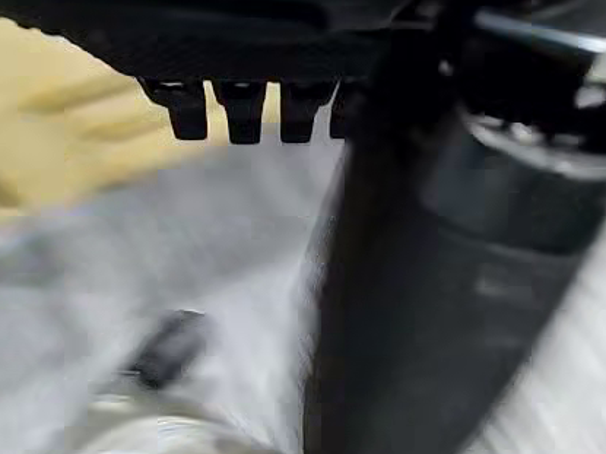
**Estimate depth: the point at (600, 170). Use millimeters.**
46 mm.

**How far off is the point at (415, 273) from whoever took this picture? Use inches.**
2 in.

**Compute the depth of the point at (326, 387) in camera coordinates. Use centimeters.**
7 cm.

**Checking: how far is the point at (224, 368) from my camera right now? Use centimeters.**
64 cm.

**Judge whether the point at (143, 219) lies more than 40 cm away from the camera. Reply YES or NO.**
YES.

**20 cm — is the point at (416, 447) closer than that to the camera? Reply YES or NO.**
YES.

